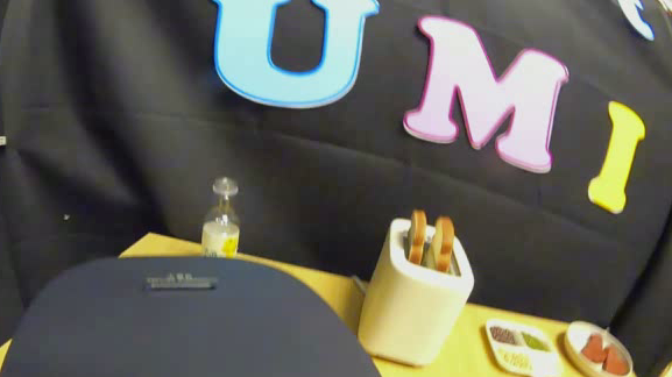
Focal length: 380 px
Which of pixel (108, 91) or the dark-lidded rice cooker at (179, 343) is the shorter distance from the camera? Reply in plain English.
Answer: Comparing how far pixel (108, 91) and the dark-lidded rice cooker at (179, 343) are from the camera, the nearer is the dark-lidded rice cooker at (179, 343).
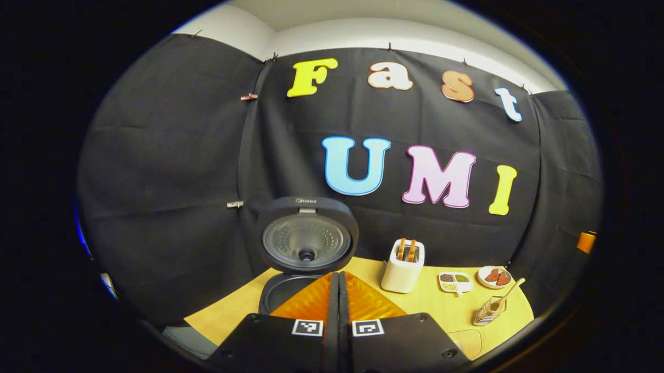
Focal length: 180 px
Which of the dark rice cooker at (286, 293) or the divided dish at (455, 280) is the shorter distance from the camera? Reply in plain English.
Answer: Comparing how far the dark rice cooker at (286, 293) and the divided dish at (455, 280) are from the camera, the nearer is the dark rice cooker.
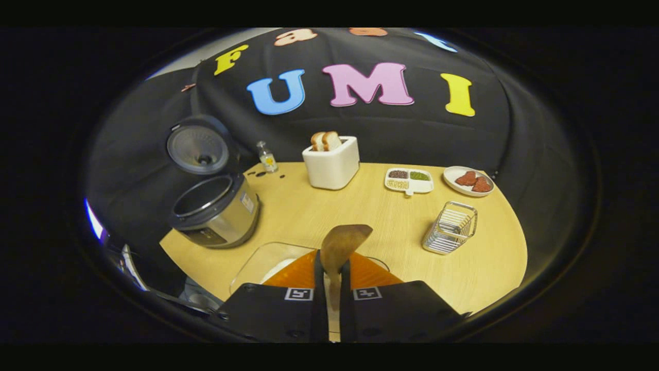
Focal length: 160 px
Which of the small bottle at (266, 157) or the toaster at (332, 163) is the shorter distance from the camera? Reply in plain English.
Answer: Comparing how far the small bottle at (266, 157) and the toaster at (332, 163) are from the camera, the nearer is the toaster.
